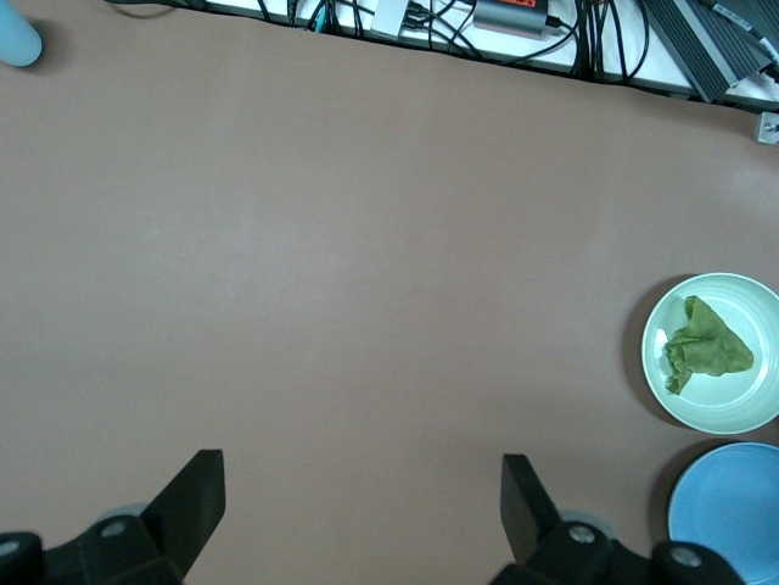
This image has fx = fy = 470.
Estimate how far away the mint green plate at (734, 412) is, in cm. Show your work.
Actual size: about 19.8 cm
Edges: (709, 273), (709, 433)
Size in the image = 433 - 273 = 160 px
Depth = focal length * actual size / size in the image = 470 * 19.8 / 160 = 58.2 cm
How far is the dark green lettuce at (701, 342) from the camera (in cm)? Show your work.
Actual size: about 10.1 cm
Edges: (686, 298), (713, 376)
Size in the image = sqrt((713 - 686)^2 + (376 - 298)^2) = 83 px
Depth = focal length * actual size / size in the image = 470 * 10.1 / 83 = 57.2 cm
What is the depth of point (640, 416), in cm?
59.8
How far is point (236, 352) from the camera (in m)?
0.606
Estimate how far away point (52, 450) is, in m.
0.599
